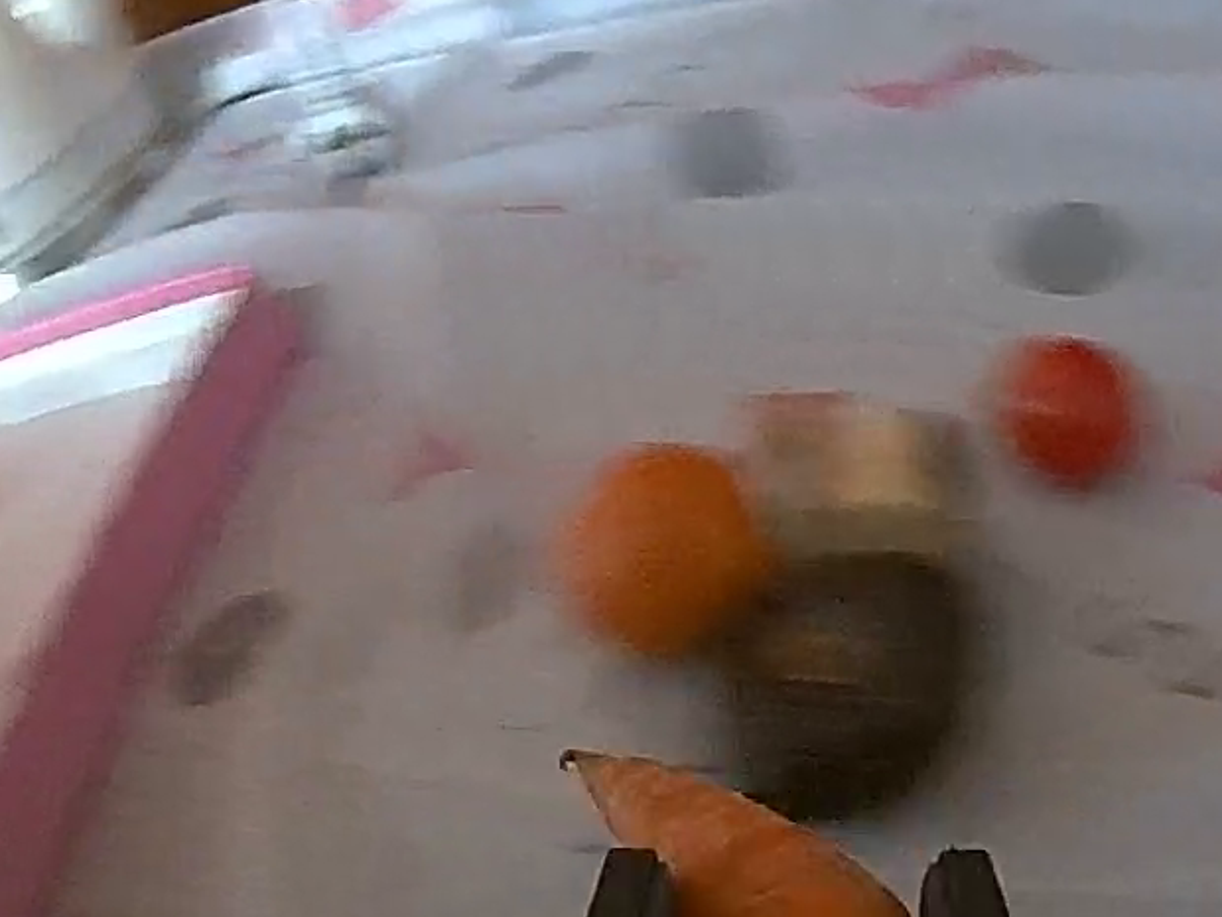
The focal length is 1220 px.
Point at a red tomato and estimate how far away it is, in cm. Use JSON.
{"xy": [1065, 409], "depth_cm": 22.5}
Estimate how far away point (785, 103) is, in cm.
31.4
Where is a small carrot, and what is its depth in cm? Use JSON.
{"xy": [771, 890], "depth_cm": 11.5}
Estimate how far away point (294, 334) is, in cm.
31.6
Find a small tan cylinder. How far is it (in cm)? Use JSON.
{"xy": [862, 468], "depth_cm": 21.0}
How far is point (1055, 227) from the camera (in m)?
0.289
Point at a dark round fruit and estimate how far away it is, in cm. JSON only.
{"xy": [840, 693], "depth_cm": 18.5}
